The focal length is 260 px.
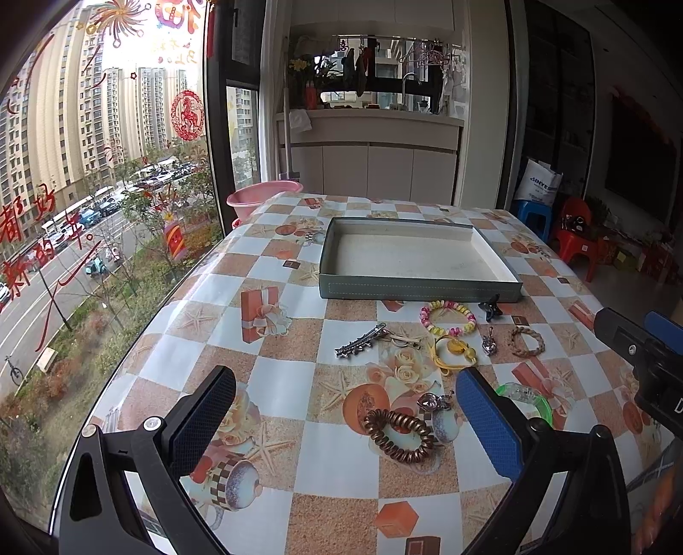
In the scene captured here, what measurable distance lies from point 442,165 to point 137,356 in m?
1.757

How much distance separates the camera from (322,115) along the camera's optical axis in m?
1.346

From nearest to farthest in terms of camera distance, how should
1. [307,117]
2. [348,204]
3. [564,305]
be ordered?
[564,305] < [348,204] < [307,117]

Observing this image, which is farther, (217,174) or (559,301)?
(217,174)

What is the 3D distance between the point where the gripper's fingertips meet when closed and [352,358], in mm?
139

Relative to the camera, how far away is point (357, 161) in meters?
1.529

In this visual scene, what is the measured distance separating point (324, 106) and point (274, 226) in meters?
1.644

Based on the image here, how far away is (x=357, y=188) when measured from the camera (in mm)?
1645

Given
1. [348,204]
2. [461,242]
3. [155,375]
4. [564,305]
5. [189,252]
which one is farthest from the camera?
[189,252]

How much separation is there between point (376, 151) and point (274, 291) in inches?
57.48

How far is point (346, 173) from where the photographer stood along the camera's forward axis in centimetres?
158.7

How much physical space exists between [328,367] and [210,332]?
145 mm

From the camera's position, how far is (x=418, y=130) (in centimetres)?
135.4

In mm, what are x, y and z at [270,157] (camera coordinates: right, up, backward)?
(-482, 882, -1516)

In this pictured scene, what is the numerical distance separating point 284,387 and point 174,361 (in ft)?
0.419

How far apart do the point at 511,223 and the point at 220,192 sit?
1320 millimetres

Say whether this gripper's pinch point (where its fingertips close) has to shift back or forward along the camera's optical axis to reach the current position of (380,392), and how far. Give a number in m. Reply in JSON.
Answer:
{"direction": "forward", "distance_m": 0.100}

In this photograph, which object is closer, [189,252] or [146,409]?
[146,409]

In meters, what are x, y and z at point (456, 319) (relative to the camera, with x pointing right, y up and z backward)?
(0.142, -0.034, -0.312)

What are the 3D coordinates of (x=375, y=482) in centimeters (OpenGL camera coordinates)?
(2.4, -14.4, -16.1)

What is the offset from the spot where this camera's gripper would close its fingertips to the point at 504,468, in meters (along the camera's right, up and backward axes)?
(0.050, -0.020, 0.074)

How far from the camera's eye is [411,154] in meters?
1.461

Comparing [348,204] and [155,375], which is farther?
[348,204]

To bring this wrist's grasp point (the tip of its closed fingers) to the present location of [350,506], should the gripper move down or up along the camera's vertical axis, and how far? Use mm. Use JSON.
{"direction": "down", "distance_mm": 121}

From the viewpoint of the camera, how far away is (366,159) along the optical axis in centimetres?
151.4

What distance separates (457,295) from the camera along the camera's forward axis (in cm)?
33.1

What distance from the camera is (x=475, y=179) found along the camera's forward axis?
138.5cm
